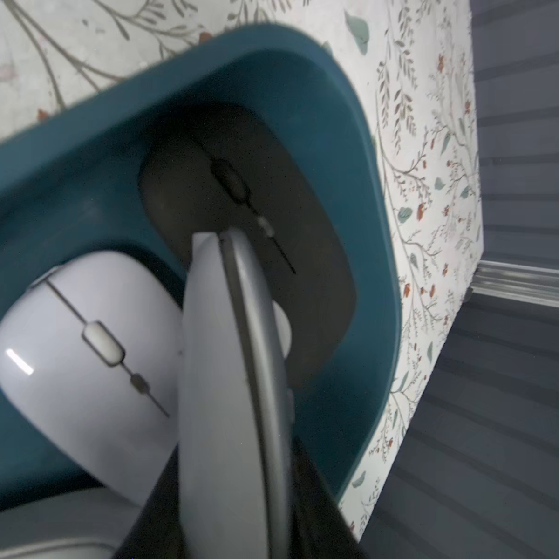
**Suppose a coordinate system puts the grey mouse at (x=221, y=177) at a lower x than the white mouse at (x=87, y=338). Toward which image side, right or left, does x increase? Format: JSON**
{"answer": "left"}

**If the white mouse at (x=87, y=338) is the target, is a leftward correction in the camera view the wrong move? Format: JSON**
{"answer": "no"}

